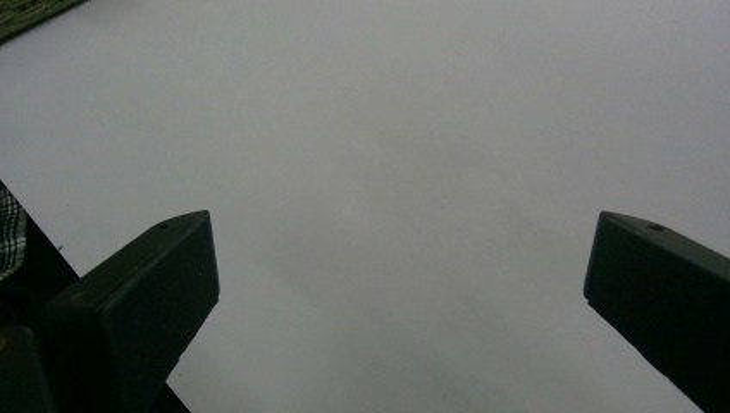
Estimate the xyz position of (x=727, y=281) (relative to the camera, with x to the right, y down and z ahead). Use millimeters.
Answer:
(60, 12, 62)

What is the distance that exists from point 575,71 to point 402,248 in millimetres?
173

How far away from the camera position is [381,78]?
0.855ft

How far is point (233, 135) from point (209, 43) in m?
0.11

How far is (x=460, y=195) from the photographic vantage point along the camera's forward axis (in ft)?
0.68

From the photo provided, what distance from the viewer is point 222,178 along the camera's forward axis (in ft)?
0.75

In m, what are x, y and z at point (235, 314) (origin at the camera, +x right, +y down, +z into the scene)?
(-0.064, 0.053, 0.185)

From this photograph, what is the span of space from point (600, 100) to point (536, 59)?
5.1cm

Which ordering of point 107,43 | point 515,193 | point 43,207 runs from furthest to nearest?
1. point 107,43
2. point 43,207
3. point 515,193

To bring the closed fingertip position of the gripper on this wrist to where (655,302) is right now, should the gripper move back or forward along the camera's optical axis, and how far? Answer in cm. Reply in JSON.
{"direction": "back", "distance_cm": 3.8}

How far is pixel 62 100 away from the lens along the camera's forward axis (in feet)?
0.91

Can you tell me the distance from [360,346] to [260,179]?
115 millimetres

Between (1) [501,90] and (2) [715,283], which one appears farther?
(1) [501,90]

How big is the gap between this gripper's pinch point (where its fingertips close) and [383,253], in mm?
83

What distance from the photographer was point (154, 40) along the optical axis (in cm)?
30.8

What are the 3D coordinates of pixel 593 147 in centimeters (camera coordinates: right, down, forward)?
(13.3, -3.5, 21.5)

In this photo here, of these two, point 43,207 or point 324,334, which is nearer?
point 324,334

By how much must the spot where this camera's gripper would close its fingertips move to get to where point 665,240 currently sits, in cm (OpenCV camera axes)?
(5.2, -0.2, -3.8)

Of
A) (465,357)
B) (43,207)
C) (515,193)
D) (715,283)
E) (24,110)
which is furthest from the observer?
(24,110)

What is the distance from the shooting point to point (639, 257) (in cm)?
7.6

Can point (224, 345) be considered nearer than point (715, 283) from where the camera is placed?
No

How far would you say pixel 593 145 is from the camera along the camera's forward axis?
215 millimetres

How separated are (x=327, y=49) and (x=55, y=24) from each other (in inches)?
9.97

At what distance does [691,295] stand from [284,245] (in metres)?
0.17

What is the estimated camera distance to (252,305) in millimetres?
186

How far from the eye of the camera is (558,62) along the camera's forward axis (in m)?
0.25

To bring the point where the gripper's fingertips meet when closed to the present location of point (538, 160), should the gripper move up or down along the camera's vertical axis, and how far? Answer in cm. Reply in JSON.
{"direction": "up", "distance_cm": 3.5}
